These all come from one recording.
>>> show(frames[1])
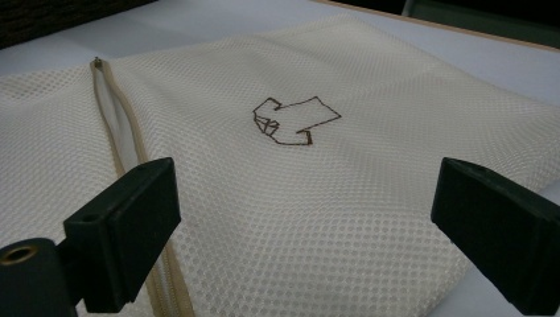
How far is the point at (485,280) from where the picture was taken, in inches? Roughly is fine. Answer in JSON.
{"estimate_in": 6}
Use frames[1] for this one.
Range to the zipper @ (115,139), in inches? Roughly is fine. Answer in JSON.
{"estimate_in": 8}
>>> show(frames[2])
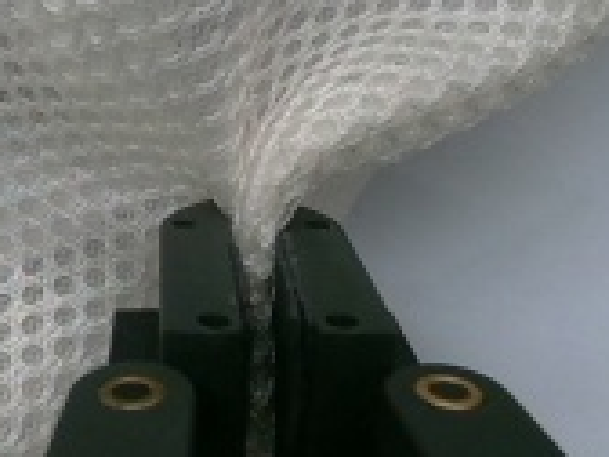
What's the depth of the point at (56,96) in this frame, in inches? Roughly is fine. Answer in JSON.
{"estimate_in": 5}
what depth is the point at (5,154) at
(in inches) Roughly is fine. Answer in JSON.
{"estimate_in": 5}
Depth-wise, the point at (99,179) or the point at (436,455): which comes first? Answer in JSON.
{"estimate": "point at (436,455)"}
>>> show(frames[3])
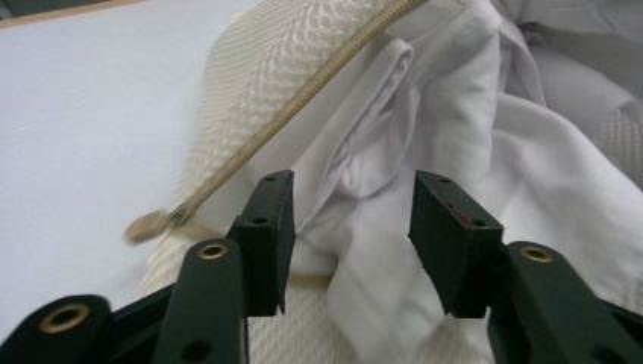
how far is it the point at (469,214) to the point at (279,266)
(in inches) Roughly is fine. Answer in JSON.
{"estimate_in": 2}
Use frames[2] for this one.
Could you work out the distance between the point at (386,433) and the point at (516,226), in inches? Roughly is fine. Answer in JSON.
{"estimate_in": 4}
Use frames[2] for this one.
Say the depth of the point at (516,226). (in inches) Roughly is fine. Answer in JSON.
{"estimate_in": 6}
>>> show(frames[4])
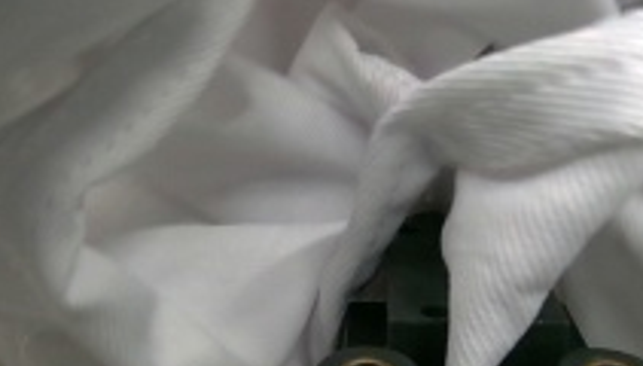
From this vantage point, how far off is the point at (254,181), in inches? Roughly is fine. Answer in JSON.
{"estimate_in": 6}
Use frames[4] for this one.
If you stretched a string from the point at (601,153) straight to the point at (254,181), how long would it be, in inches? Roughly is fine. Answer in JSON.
{"estimate_in": 3}
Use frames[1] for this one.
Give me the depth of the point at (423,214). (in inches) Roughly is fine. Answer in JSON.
{"estimate_in": 6}
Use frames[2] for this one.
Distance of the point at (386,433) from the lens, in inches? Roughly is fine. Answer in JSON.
{"estimate_in": 3}
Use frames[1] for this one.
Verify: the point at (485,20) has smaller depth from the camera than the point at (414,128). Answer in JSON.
{"estimate": false}
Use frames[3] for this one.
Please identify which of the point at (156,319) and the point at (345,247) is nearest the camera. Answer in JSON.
{"estimate": "point at (156,319)"}
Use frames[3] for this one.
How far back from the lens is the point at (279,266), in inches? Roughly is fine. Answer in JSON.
{"estimate_in": 3}
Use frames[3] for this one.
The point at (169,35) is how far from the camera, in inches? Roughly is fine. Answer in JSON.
{"estimate_in": 13}
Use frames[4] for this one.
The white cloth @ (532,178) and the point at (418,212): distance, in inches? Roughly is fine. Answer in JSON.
{"estimate_in": 1}
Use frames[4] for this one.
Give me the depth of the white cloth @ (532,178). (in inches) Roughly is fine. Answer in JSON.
{"estimate_in": 3}
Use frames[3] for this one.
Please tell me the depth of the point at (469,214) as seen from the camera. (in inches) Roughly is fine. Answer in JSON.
{"estimate_in": 3}
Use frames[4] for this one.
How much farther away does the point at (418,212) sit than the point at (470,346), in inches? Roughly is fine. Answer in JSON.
{"estimate_in": 1}
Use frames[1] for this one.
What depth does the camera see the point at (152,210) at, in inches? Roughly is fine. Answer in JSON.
{"estimate_in": 3}
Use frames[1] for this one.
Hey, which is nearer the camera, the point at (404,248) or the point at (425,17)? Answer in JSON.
{"estimate": "point at (404,248)"}
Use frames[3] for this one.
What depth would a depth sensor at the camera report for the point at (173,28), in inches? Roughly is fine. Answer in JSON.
{"estimate_in": 13}
